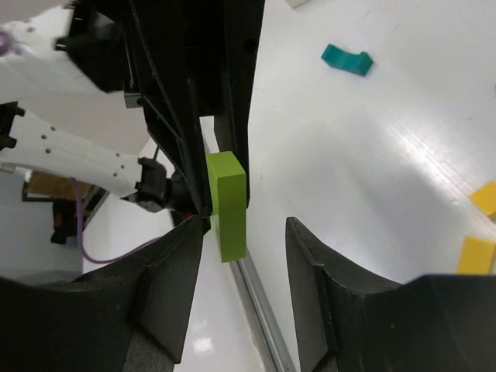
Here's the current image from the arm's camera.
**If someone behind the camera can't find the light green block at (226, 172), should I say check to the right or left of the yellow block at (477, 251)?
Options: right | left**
left

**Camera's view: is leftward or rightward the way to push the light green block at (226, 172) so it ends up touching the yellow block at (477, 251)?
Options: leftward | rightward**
rightward

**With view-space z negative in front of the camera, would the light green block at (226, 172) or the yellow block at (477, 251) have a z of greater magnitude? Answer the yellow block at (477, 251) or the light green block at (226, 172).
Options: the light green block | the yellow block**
the yellow block

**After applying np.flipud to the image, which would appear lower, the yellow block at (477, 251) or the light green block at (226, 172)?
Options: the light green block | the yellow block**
the light green block

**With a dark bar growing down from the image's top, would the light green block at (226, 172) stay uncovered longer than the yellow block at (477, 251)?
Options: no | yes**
no

